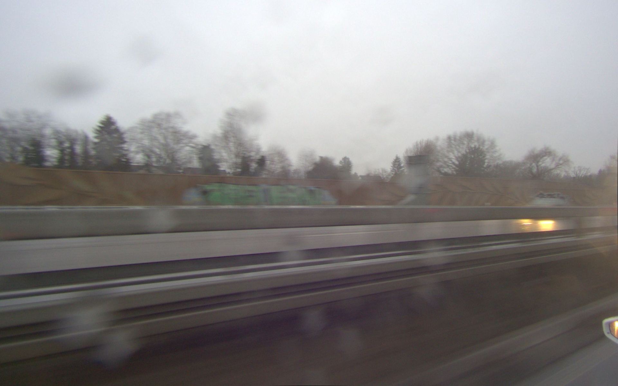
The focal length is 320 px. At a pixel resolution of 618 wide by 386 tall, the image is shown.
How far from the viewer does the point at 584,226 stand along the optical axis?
645 cm

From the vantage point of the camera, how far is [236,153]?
60.2m

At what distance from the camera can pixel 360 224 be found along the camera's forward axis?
10.8ft

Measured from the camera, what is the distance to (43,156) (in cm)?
5588

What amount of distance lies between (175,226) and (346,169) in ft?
204

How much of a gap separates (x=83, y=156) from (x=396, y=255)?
6489cm

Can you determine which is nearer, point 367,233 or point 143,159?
point 367,233

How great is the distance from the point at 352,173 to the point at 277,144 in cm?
1647

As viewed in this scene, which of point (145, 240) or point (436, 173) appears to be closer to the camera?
point (145, 240)

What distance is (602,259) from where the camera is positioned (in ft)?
23.1

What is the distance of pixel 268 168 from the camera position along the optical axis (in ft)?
197

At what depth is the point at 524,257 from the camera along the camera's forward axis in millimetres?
4557

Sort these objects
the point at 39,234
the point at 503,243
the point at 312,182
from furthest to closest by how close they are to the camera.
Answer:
the point at 312,182 → the point at 503,243 → the point at 39,234

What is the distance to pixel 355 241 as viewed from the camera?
3793mm

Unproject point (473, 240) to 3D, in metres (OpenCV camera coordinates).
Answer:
(2.55, 0.69, 4.99)

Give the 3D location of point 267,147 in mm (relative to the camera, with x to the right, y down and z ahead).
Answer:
(-8846, -9377, 64330)

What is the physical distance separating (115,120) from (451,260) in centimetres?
8831

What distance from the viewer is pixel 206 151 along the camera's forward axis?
192 ft

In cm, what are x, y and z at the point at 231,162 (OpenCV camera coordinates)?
(-1508, -594, 6008)

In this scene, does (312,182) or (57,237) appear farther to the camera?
(312,182)

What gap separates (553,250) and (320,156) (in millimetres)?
58308

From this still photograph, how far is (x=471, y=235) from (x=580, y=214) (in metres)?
2.88

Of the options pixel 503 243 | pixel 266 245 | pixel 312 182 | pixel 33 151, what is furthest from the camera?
pixel 33 151
